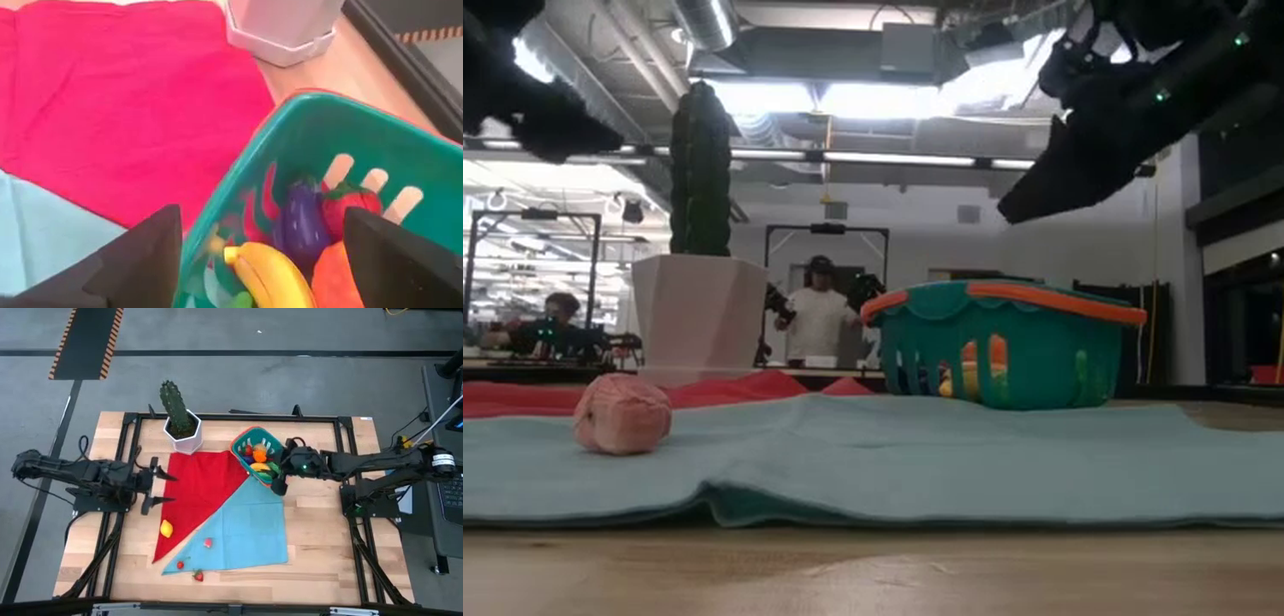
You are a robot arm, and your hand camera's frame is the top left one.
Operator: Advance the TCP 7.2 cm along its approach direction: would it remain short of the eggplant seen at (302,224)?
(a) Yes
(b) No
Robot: (a) Yes
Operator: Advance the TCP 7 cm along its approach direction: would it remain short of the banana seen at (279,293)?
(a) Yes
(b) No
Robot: (a) Yes
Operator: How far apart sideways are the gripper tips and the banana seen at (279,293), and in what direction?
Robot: right by 19 mm
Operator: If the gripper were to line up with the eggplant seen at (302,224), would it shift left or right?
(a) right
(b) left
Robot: (a) right
